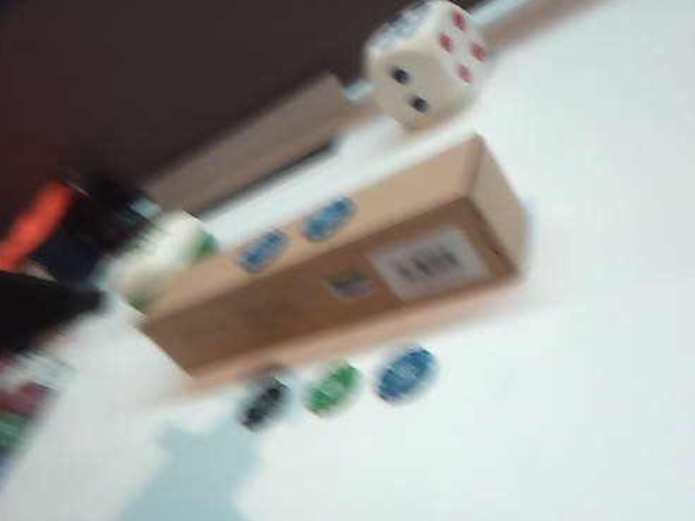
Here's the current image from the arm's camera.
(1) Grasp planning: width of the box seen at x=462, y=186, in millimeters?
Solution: roughly 85 mm
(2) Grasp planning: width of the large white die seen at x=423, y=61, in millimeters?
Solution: roughly 110 mm
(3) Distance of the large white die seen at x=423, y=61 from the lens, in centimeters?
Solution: roughly 56.0 cm
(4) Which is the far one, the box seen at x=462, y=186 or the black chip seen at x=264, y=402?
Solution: the black chip
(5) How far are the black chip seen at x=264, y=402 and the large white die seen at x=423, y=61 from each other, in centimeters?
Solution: roughly 33.3 cm
